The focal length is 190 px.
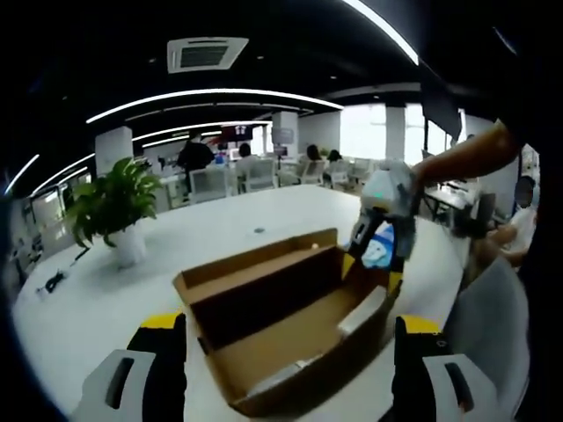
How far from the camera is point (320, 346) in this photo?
0.248 meters

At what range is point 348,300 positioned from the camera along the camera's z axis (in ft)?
1.117

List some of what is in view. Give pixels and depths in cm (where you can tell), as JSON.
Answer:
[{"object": "potted plant", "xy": [115, 211]}, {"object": "box", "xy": [281, 325], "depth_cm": 29.1}, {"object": "tabletop", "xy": [88, 308]}]

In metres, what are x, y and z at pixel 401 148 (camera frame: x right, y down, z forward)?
(2.757, -2.080, 3.738)

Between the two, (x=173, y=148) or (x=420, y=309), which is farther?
(x=173, y=148)

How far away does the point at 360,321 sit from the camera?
221 millimetres

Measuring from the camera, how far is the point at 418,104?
9.343 feet

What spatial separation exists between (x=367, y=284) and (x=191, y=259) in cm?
46.2

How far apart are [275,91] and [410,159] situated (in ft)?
11.916

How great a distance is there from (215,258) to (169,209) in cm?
291.3

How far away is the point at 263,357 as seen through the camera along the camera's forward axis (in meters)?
0.231

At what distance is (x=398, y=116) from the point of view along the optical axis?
3446mm

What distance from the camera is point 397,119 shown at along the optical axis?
11.531 ft

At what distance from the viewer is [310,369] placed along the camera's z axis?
15.3cm

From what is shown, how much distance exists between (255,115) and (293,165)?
3.841 m

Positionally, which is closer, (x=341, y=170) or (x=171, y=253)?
(x=171, y=253)

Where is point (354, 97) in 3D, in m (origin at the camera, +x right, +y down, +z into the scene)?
(1.747, -3.698, 3.938)

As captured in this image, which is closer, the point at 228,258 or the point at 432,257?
the point at 228,258
